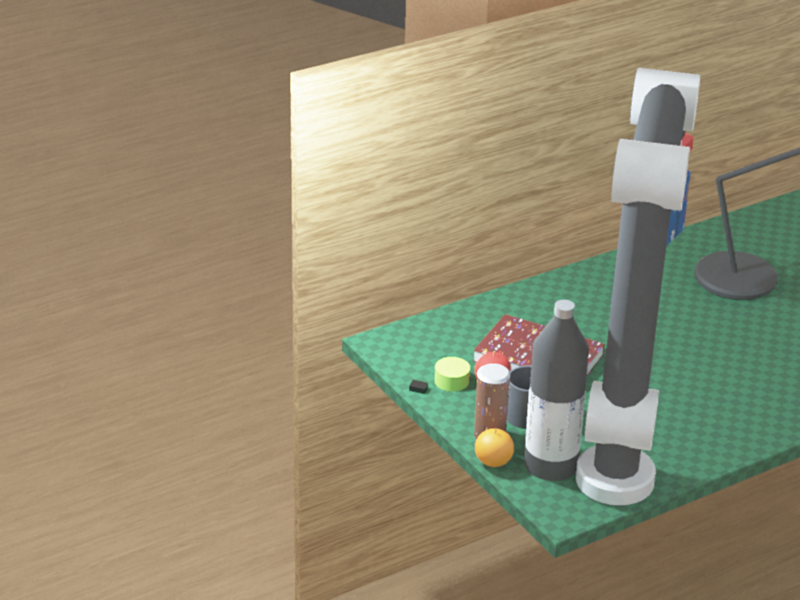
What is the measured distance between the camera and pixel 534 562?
4096 millimetres

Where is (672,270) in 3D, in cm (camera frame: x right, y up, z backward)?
(51.6, 5.6, -365.9)

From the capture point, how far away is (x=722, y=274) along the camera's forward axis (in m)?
3.62

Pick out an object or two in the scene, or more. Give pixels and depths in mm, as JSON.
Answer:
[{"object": "bottle", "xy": [556, 397], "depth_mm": 3026}]

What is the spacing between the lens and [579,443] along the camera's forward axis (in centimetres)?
310.9

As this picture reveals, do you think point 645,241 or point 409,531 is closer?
point 645,241

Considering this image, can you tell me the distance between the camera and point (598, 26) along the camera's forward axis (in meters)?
3.61

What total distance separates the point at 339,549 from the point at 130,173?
185.6 centimetres

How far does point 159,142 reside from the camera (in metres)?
5.60

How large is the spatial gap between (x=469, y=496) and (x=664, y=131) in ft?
4.32

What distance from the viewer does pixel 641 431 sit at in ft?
9.83

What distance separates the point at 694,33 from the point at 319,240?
2.845 feet

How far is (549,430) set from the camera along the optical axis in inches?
120.59

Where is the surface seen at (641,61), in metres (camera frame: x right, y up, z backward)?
(0.464, 0.458, -3.714)

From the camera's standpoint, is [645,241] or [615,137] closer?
[645,241]

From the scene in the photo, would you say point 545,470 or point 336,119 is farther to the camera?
point 336,119

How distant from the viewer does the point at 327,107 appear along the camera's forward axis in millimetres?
3354

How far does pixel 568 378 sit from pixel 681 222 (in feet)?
1.79
